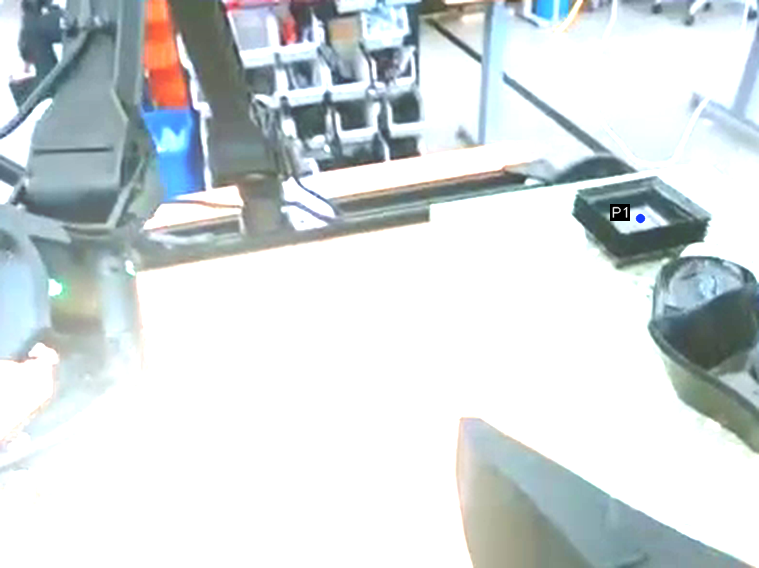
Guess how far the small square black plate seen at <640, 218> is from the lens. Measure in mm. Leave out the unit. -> 399
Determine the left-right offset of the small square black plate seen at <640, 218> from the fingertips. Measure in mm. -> right by 194
